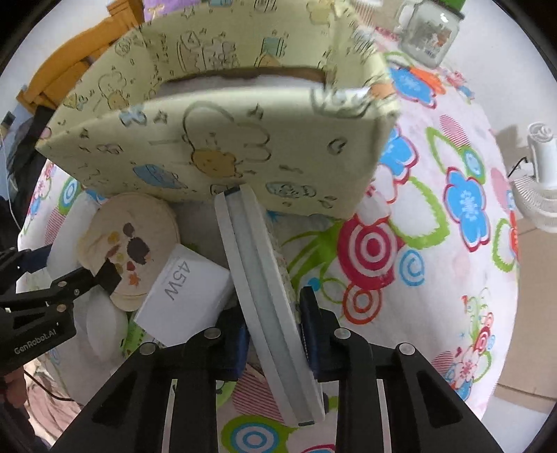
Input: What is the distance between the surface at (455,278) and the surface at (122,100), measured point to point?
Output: Around 32.0 centimeters.
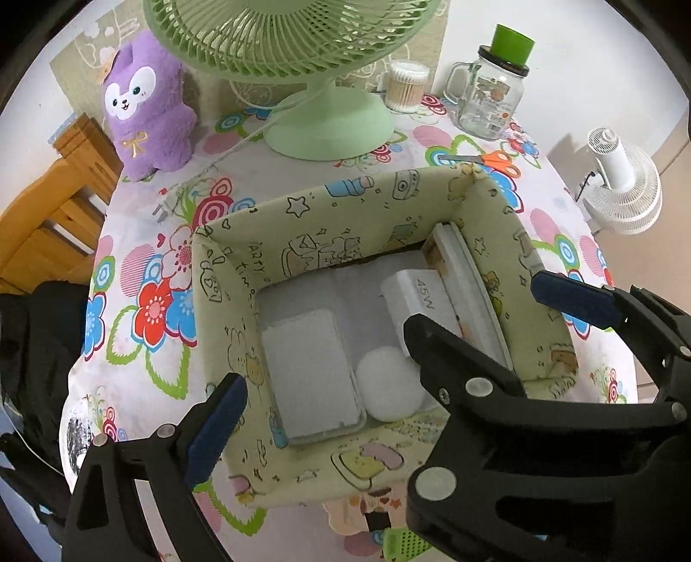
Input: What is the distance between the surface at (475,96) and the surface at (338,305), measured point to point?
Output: Around 32.9 centimeters.
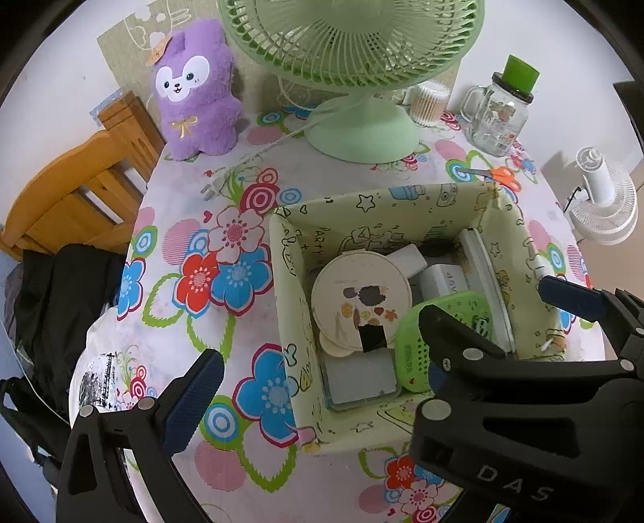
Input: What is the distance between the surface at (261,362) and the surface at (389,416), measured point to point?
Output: Around 13.0 centimeters.
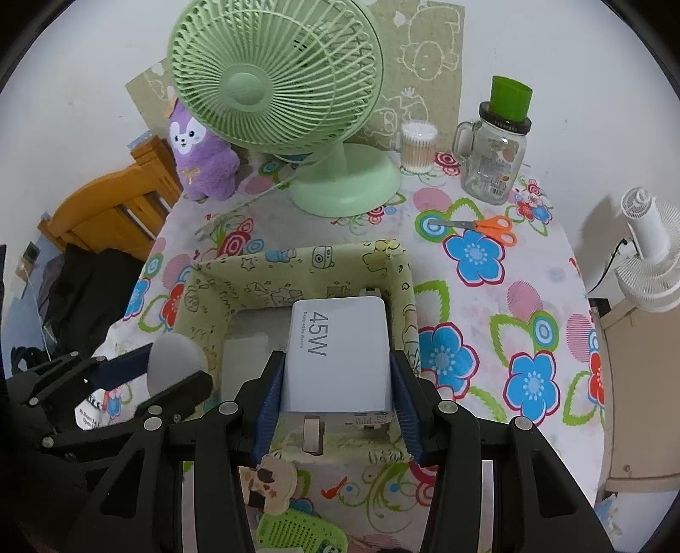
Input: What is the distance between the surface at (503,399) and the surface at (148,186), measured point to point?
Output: Around 73.5 centimeters.
